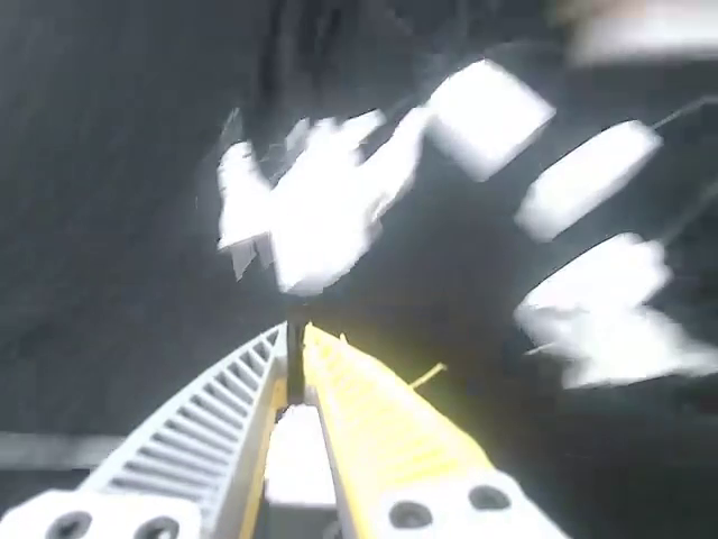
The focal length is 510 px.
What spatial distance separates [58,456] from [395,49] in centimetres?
26.2

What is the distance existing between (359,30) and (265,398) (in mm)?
263

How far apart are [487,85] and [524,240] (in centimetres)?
8.5

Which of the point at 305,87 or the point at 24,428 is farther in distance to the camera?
the point at 305,87

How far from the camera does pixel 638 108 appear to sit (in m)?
0.284

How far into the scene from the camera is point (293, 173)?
0.834 feet

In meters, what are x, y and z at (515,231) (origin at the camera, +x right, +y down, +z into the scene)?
(0.081, -0.015, 0.247)

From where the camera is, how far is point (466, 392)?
21.1cm

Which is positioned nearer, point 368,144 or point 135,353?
point 135,353

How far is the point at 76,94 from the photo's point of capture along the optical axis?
0.912 ft

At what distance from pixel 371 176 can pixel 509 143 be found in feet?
0.225

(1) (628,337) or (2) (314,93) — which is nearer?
(1) (628,337)

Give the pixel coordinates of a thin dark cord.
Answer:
(294,364)

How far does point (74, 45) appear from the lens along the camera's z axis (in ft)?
0.967

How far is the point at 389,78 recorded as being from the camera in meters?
0.289

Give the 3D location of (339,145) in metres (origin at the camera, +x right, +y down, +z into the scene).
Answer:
(-0.004, -0.061, 0.264)

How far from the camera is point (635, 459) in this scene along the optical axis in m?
0.201

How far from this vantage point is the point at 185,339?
8.54 inches
